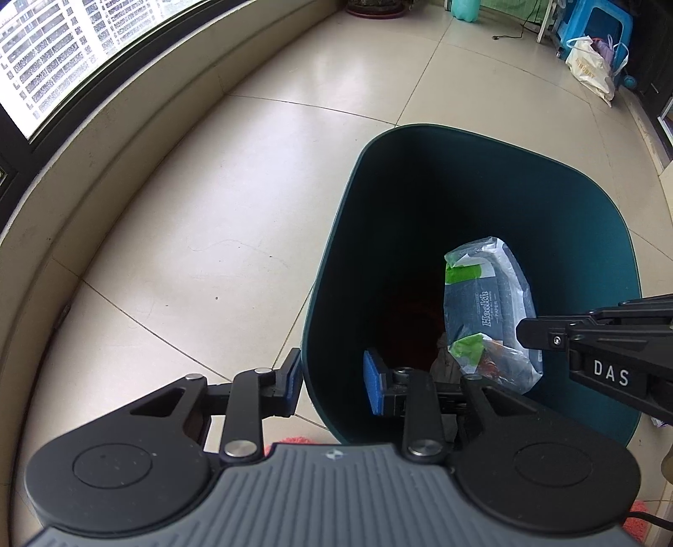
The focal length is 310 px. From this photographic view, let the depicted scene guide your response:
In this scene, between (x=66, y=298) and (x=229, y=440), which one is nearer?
(x=229, y=440)

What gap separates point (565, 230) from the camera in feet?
0.758

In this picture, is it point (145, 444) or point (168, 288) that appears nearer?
point (145, 444)

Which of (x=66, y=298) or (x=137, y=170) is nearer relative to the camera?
(x=66, y=298)

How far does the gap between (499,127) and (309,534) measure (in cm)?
81.4

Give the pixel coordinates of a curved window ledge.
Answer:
[105, 147]

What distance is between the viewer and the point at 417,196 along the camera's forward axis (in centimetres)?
25.4

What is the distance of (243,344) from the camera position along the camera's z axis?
43.9 cm

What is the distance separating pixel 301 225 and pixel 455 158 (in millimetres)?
337

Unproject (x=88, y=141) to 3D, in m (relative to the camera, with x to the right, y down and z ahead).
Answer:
(-0.481, -0.274, 0.428)

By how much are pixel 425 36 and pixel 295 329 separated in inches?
43.17

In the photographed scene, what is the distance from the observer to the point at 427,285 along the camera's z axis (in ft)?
1.268

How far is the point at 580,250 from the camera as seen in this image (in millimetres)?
227

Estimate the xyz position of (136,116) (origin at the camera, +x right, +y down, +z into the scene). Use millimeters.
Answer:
(-427, -355, 511)

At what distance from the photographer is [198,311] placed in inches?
18.23

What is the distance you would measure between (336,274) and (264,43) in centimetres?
94.3

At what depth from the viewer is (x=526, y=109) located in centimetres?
66.0

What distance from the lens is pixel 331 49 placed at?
0.791m

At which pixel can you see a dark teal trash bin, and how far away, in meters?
[337,261], 0.179 meters

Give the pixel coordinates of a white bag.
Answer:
(589,67)
